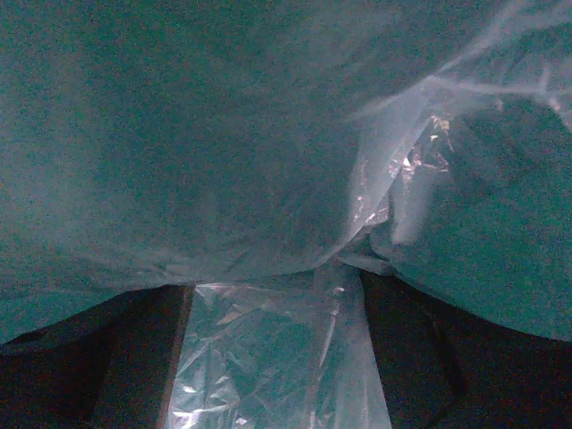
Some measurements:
**Tell me the distance from the camera to the surface at (427, 207).
A) 63 mm
B) 166 mm
C) 102 mm**
C

**What's the length of the vector from the surface at (364, 341) to the surface at (222, 332)?
A) 183 mm
B) 73 mm
C) 116 mm
D) 46 mm**
D

**I'd like to know which is nearer the camera: the surface at (137, 337) or the surface at (364, 341).
A) the surface at (364, 341)
B) the surface at (137, 337)**
B

**What is the distance between the camera and the surface at (26, 376)?
A) 52 mm
B) 32 mm**
A

